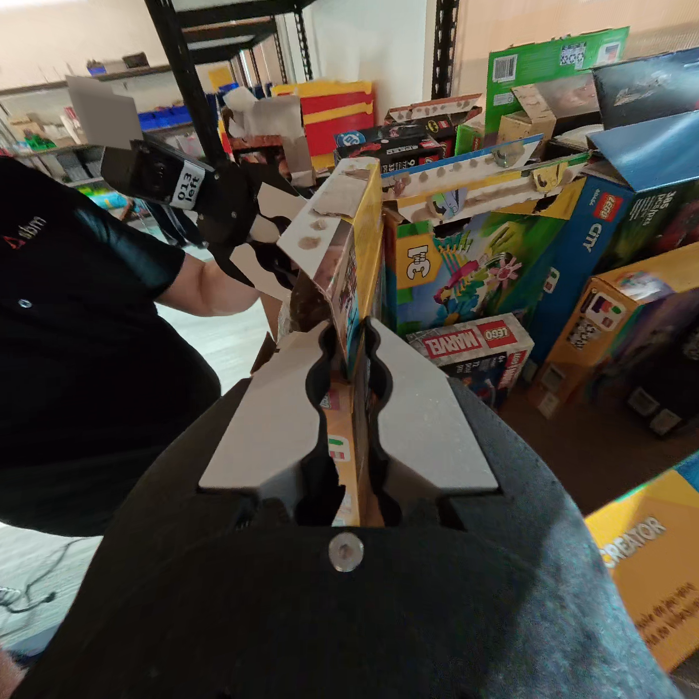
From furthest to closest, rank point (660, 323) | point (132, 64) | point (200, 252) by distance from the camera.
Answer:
point (132, 64)
point (200, 252)
point (660, 323)

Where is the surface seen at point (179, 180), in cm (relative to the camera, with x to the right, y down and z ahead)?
(-14.2, -14.1, 24.4)

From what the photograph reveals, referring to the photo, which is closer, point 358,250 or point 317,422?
point 317,422

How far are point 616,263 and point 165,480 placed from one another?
0.386 metres

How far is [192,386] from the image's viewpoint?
1.678 ft

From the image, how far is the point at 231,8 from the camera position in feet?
4.251

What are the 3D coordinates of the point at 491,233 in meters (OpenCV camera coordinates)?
(0.129, -0.105, 0.266)

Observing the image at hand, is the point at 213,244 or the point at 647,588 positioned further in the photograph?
the point at 213,244

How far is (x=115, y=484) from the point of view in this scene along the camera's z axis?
1.421 feet

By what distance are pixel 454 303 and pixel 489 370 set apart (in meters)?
0.079

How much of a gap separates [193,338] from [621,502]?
280.3 cm

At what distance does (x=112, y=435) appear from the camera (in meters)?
0.396

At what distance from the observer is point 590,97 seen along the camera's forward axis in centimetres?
36.4

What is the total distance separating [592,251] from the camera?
0.917 ft

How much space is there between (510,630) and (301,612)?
0.030 metres

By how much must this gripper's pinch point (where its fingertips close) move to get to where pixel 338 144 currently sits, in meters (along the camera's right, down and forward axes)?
(-0.018, -0.291, 0.285)

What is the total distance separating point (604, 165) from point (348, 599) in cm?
38.9

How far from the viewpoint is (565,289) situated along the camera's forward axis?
0.318 metres

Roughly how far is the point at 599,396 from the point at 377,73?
4.176ft

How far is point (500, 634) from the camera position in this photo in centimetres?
4.1

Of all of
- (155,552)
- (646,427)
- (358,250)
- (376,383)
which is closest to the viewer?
(155,552)

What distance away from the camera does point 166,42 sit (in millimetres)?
529

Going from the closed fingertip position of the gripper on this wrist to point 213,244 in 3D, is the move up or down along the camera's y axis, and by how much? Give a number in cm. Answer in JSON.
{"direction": "up", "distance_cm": 8.6}

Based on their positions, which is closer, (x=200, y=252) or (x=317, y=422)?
(x=317, y=422)

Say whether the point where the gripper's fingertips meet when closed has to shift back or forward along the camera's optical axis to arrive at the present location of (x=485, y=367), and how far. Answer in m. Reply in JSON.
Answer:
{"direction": "forward", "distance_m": 0.148}

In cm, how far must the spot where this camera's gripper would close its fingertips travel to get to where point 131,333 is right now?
40.3

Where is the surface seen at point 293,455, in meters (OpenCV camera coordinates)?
(-0.013, 0.025, 0.070)
